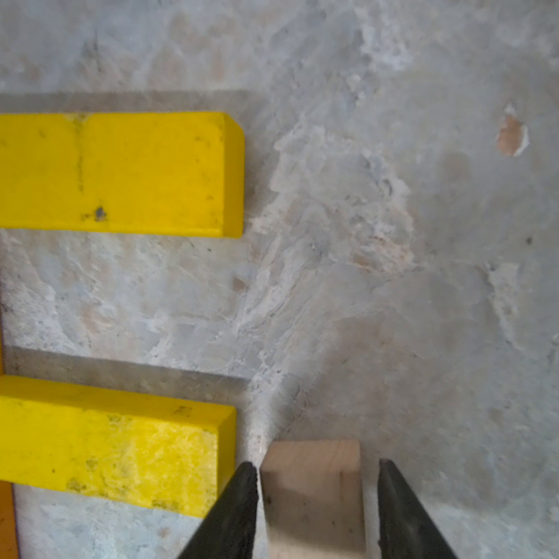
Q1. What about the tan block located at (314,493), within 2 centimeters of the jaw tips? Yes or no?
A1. Yes

